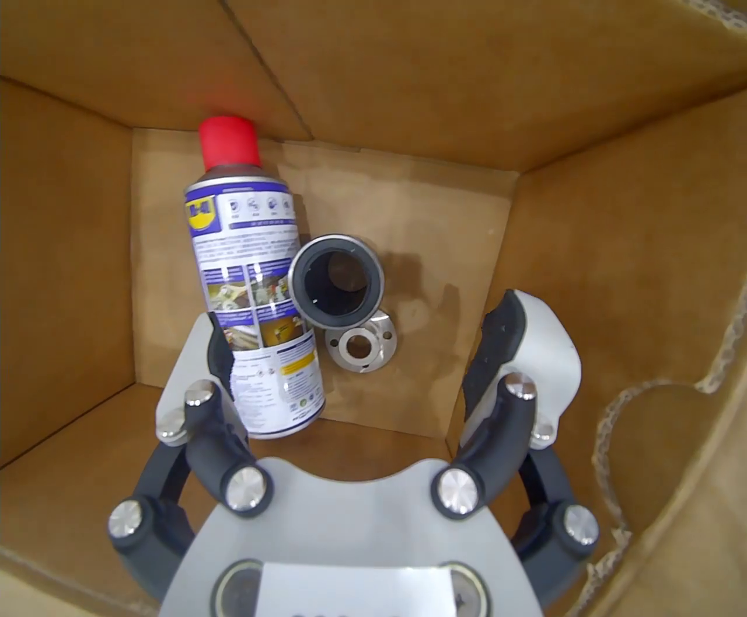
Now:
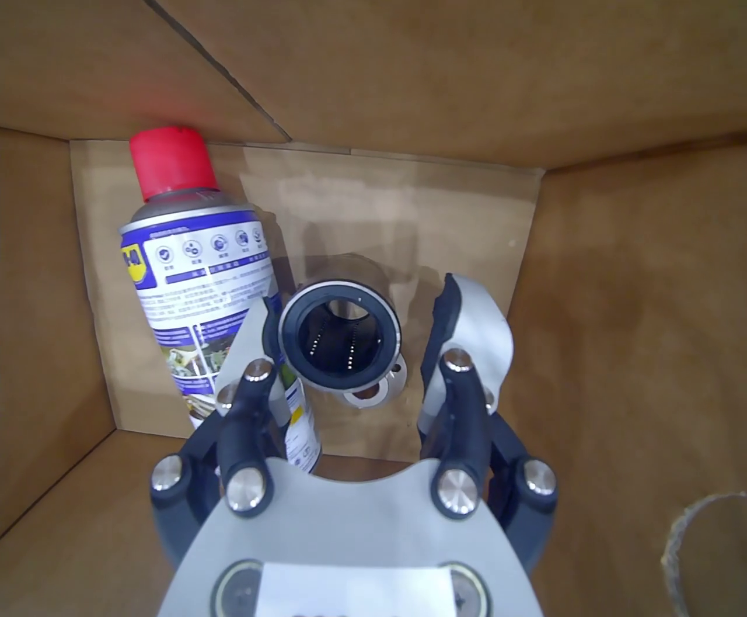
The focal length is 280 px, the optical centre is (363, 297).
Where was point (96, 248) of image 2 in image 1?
[144, 217]
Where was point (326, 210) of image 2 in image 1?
[338, 196]
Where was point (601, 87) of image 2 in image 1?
[525, 94]
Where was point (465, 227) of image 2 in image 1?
[451, 216]
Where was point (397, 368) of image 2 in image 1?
[388, 335]
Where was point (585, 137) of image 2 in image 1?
[532, 136]
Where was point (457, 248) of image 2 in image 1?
[444, 234]
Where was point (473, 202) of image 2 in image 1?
[458, 196]
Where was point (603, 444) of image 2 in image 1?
hidden
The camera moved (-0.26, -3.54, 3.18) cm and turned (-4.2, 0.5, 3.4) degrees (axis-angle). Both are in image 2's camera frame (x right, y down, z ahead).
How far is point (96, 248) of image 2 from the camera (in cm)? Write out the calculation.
In image 1: (144, 217)
Lens distortion: too large to triangulate
Depth ≈ 17.4 cm
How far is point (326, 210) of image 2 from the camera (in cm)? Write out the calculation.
In image 1: (338, 196)
Lens distortion: small
With the camera's turn undone = (338, 196) rotated by (4.2, -0.5, -3.4) degrees = (328, 174)
Parallax in y = 174 - 210 = -36 px
Pixels from centre = 174 - 297 = -123 px
Depth = (focal length × move down - pixels from centre × move ahead) / parallax = (280 × (-3.54) - (-123) × 3.18) / (-36) = (-991.2 - (-391.14)) / (-36) = -600.06 / (-36) = 16.7 cm
